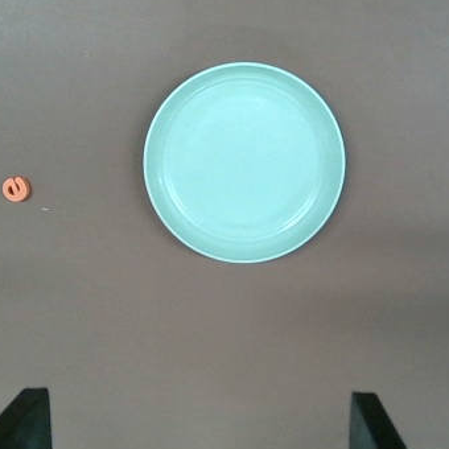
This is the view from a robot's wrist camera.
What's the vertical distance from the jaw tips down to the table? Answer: 0.380 m
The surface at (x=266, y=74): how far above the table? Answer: 0.018 m
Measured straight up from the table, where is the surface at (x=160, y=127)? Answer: 0.019 m
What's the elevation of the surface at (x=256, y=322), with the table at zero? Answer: 0.000 m
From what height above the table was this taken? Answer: 0.526 m
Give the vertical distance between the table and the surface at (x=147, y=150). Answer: 0.025 m
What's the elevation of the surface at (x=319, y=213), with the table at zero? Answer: 0.018 m
